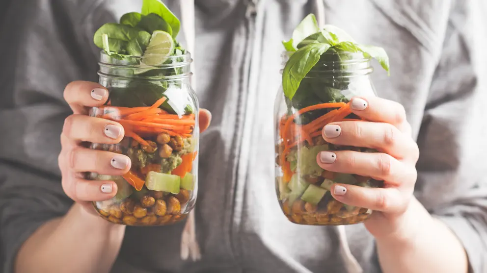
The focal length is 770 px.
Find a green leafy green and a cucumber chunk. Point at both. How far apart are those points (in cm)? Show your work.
Green leafy green: at (301, 66), depth ≈ 56.3 cm
Cucumber chunk: at (163, 182), depth ≈ 58.6 cm
Offset in the image plane ≈ 13.4 cm
Depth offset = 58.6 - 56.3 = 2.3 cm
Distance = sqrt(offset in the image plane^2 + depth offset^2) = sqrt(13.4^2 + 2.3^2) = 13.6 cm
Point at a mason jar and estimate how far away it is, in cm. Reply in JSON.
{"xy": [151, 139], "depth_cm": 58.1}
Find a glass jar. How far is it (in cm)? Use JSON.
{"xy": [310, 140], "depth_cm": 59.3}
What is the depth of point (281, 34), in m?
0.781
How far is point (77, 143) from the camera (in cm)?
63.5
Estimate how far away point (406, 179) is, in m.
0.630
